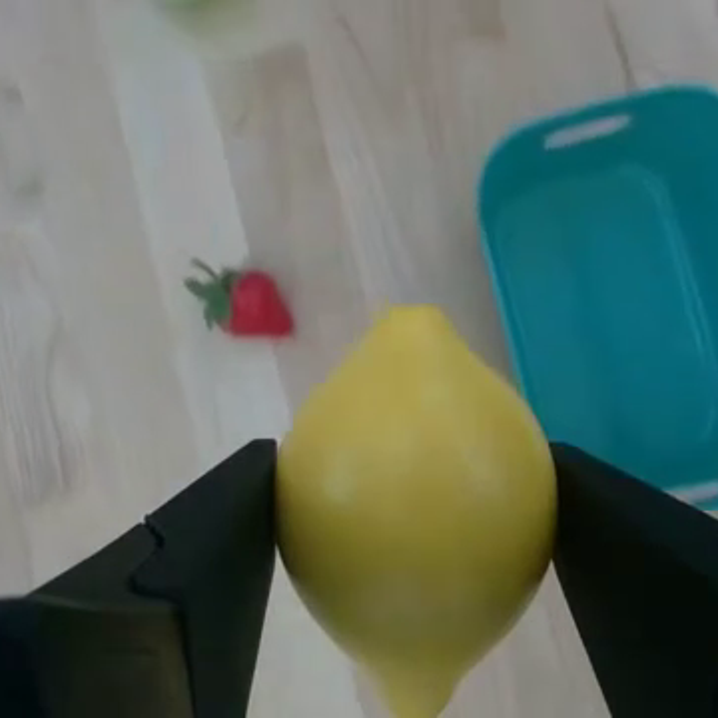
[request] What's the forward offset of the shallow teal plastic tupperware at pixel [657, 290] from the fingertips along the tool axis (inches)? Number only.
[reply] 7.2
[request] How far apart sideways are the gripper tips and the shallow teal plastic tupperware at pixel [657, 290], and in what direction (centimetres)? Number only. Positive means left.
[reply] -12.0
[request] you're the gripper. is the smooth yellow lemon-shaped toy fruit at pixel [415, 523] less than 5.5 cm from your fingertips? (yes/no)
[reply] yes
